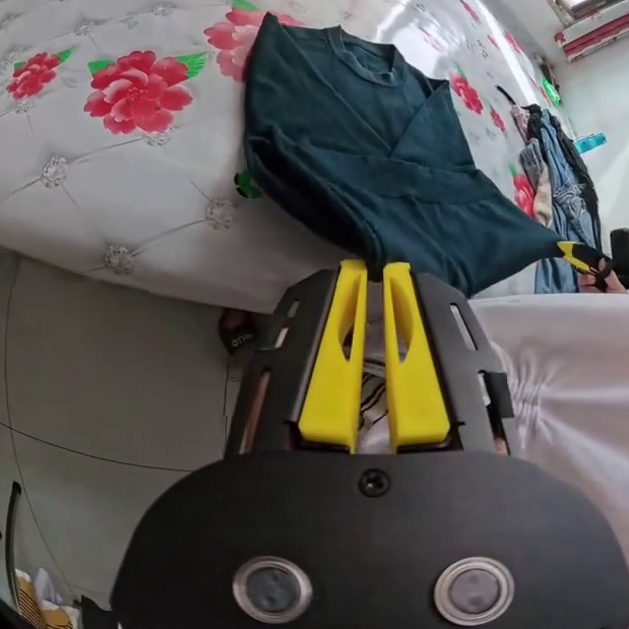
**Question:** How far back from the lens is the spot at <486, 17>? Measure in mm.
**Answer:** roughly 686 millimetres

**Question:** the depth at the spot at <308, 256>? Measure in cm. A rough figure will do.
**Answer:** roughly 30 centimetres

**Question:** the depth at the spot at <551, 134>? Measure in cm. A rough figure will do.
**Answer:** roughly 57 centimetres

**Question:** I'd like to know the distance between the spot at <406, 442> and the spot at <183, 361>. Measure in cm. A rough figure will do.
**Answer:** roughly 100 centimetres

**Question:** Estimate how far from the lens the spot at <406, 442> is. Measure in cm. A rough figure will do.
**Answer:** roughly 6 centimetres

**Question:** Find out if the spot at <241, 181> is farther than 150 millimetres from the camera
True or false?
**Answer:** true

